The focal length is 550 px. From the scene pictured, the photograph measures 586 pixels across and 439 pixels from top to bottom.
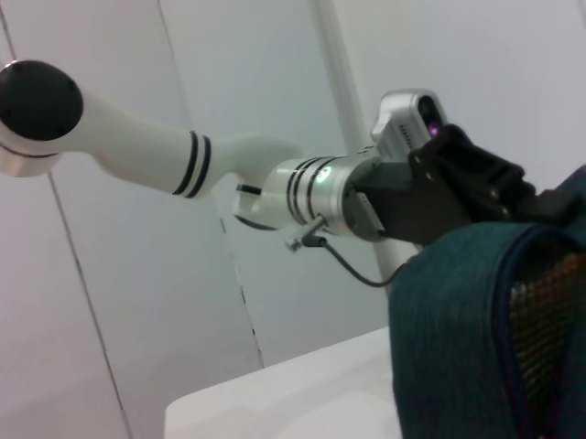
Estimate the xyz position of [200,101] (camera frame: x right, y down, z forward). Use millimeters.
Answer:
(-257, -316, 1452)

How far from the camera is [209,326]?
1517mm

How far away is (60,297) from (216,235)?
0.426m

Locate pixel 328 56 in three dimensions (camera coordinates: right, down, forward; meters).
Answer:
(0.073, -0.422, 1.414)

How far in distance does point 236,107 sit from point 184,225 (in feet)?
1.138

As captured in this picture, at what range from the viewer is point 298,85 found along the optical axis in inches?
56.12

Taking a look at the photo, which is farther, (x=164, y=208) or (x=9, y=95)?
(x=164, y=208)

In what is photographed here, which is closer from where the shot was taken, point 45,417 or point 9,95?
point 9,95

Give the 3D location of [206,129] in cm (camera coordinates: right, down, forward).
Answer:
(-24.4, -24.4, 146.0)

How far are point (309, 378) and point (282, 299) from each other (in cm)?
91.3

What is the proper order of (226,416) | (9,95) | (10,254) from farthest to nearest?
(10,254) > (226,416) > (9,95)

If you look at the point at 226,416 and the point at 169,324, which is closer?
the point at 226,416

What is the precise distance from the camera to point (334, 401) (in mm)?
529

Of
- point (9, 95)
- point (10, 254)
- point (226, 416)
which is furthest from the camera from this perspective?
point (10, 254)

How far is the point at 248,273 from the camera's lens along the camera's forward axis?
1.524 metres

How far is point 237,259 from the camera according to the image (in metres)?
1.523

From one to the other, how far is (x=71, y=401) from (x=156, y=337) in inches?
10.31

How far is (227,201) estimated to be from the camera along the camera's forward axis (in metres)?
1.513

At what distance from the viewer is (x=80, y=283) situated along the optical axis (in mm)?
1454

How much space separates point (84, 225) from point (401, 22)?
0.942m

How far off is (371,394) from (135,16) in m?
1.245

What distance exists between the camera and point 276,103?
143.7 centimetres

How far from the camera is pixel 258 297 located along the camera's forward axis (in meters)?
1.527
